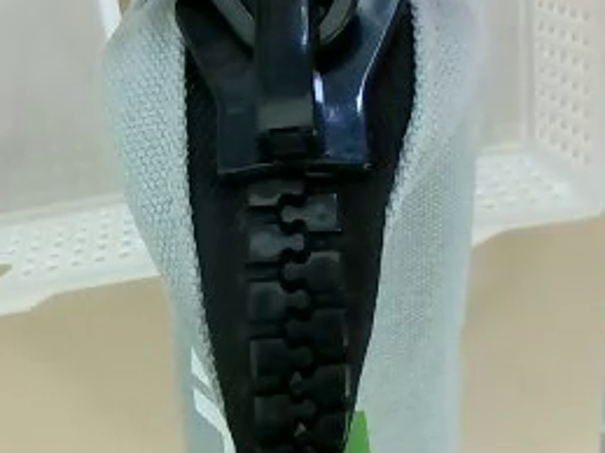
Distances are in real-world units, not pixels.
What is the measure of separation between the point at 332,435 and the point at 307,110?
0.148ft

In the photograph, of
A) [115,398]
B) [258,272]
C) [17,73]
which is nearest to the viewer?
[258,272]

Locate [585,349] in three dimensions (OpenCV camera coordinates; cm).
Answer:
(18.2, 7.9, 52.1)

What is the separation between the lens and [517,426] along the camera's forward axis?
1.759 ft

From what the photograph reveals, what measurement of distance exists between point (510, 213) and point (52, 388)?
0.919ft

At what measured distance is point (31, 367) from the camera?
1.555ft

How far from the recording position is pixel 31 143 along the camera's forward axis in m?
0.424

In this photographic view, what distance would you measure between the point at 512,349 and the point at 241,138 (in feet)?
1.425

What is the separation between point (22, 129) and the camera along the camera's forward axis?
42.1 centimetres

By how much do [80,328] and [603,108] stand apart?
0.305m

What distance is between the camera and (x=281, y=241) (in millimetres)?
111

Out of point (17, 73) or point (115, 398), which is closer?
point (17, 73)

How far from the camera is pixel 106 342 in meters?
0.474

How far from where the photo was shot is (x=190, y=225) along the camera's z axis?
11.8cm

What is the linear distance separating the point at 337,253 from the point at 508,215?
30.0cm

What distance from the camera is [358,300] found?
11.4 cm

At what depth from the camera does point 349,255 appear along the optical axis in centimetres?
11.3

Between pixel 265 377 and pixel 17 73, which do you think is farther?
pixel 17 73

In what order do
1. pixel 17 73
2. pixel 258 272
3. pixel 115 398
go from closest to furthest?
pixel 258 272 < pixel 17 73 < pixel 115 398

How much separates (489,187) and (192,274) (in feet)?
1.075

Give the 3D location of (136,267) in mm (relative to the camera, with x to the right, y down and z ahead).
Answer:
(-75, 19, 381)

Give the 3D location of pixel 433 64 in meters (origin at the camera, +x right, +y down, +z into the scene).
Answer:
(0.019, -0.023, 0.119)
